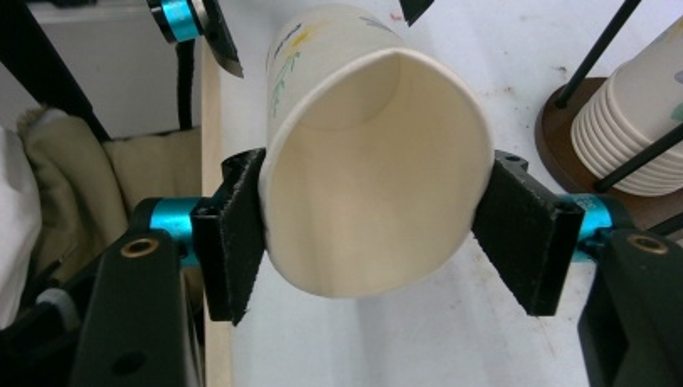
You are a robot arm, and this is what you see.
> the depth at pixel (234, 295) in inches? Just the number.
3.1
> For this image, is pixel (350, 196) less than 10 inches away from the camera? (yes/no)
yes
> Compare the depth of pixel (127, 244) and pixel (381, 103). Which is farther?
pixel (381, 103)
